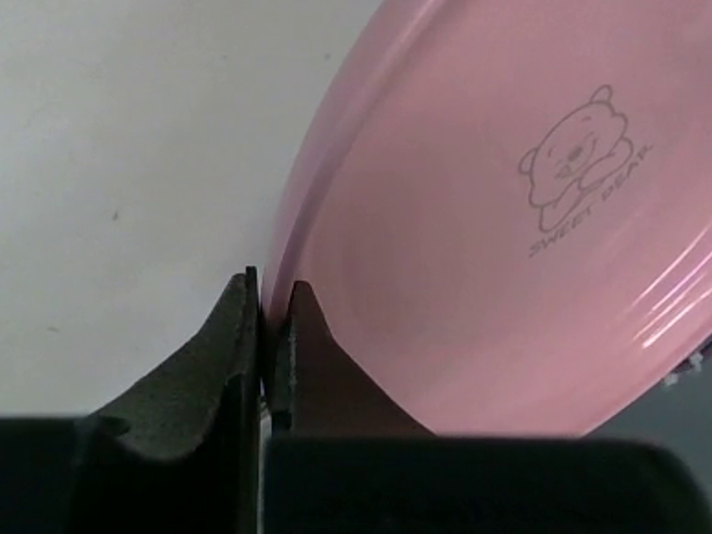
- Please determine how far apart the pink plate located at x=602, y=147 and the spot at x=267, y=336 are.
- Around 4.7in
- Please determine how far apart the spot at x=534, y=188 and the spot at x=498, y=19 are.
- Around 2.1in
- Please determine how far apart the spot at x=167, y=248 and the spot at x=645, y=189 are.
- Around 8.8in
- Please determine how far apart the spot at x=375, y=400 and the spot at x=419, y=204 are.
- Around 3.3in
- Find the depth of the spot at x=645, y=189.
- Around 8.5in
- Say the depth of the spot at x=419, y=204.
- Around 6.4in
